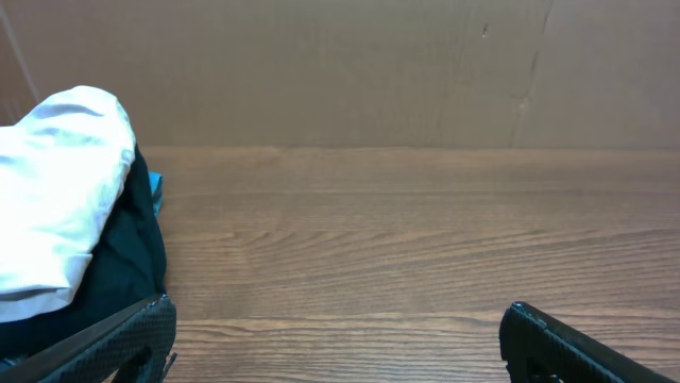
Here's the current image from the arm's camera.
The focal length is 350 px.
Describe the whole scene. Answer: A wood-grain surface fills most of the view, with a plain brownish panel standing behind it. A pile of white, dark and blue fabric sits at the left edge, and two dark gripper fingers show at the bottom. The rest of the surface is empty.
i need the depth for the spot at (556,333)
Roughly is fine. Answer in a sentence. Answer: The distance between the camera and the spot at (556,333) comes out to 74 millimetres.
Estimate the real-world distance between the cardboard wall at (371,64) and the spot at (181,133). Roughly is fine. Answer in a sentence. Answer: As the crow flies, the cardboard wall at (371,64) to the spot at (181,133) is 343 millimetres.
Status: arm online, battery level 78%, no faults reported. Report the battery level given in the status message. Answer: The battery level is 78%.
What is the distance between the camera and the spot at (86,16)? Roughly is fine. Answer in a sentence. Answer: The camera sees the spot at (86,16) at a depth of 496 millimetres.
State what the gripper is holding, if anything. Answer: It isn't holding anything.
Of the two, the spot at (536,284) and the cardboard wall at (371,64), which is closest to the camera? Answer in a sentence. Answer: In the comparison between the spot at (536,284) and the cardboard wall at (371,64), the closer to the camera is the spot at (536,284).
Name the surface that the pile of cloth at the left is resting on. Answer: A wood-grain surface.
